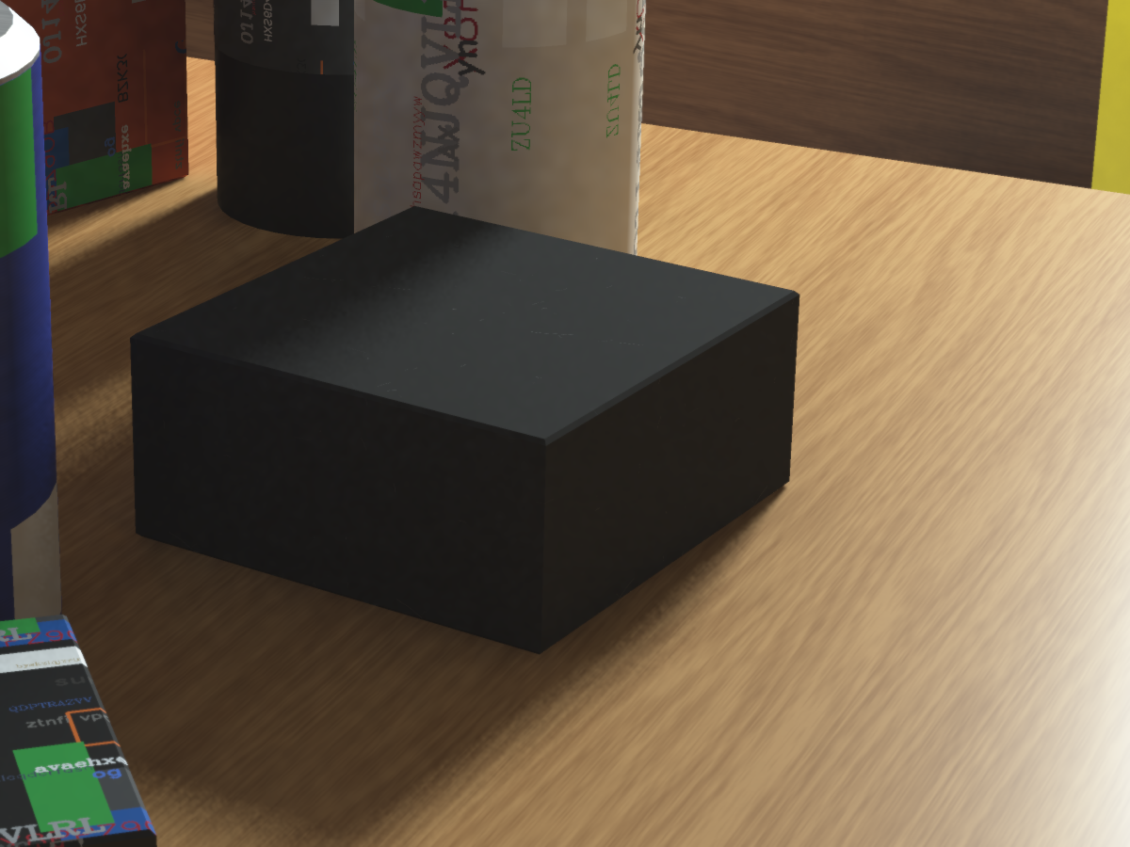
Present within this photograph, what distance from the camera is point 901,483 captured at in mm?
632

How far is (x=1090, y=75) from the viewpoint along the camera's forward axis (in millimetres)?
3455

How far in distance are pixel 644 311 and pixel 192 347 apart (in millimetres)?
85

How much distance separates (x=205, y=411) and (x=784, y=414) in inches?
4.51

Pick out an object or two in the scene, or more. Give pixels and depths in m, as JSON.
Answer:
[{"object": "box", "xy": [464, 422], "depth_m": 0.550}]

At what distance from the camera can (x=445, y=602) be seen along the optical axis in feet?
1.85

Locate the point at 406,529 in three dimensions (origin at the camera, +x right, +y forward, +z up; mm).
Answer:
(-28, 564, -19)

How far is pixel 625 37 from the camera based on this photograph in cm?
68.5

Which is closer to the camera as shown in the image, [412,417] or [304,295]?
[412,417]

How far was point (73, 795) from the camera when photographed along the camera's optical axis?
0.45m

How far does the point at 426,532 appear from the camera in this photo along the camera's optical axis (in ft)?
1.84

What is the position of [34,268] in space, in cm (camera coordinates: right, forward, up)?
(-8.6, 52.3, 2.5)

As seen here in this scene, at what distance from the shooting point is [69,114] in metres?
0.77

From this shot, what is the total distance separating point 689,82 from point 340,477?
320.3 cm

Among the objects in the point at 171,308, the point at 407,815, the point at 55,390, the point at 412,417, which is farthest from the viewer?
the point at 171,308

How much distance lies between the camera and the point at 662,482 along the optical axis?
0.58 metres

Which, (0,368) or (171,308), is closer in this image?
(0,368)

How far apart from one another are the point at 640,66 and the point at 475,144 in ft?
0.14
